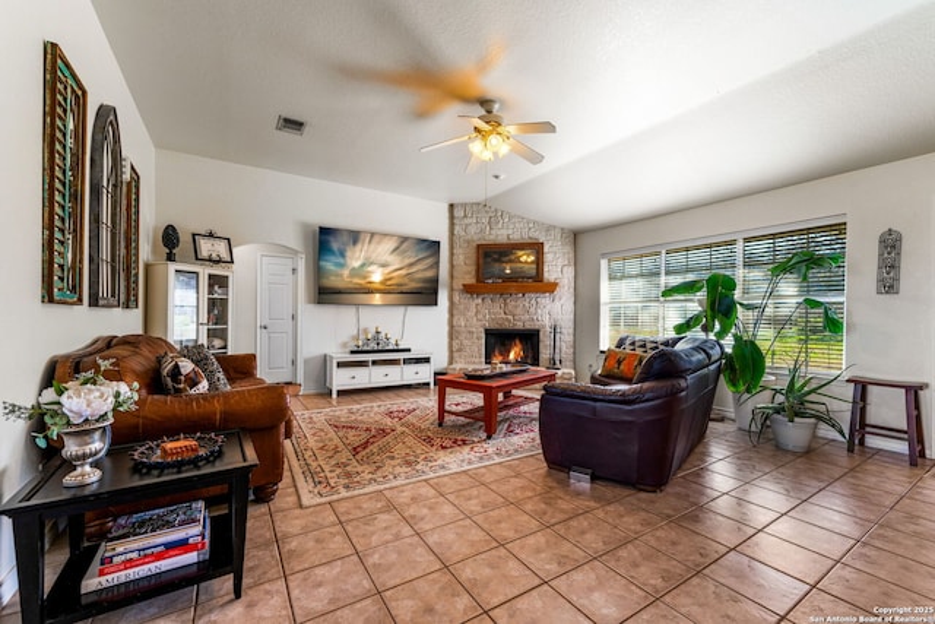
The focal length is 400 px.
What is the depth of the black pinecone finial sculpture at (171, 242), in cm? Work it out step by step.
Edges: (170, 223), (170, 262)
Real size ≈ 39.4 cm
Apparent size = 262 − 223 = 39 px
Depth = focal length × real size ÷ apparent size = 400 × 39.4 ÷ 39 = 404.1 cm
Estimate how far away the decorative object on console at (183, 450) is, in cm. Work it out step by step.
Edges: (130, 455), (225, 443)
Real size ≈ 39.1 cm
Apparent size = √((225 − 130)² + (455 − 443)²) = 96 px
Depth = focal length × real size ÷ apparent size = 400 × 39.1 ÷ 96 = 162.9 cm
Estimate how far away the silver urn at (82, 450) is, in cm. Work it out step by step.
Edges: (85, 424), (85, 485)
Real size ≈ 22.0 cm
Apparent size = 485 − 424 = 61 px
Depth = focal length × real size ÷ apparent size = 400 × 22.0 ÷ 61 = 144.3 cm
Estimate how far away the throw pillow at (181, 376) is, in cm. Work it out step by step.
Edges: (160, 378), (206, 378)
Real size ≈ 26.9 cm
Apparent size = 206 − 160 = 46 px
Depth = focal length × real size ÷ apparent size = 400 × 26.9 ÷ 46 = 233.9 cm
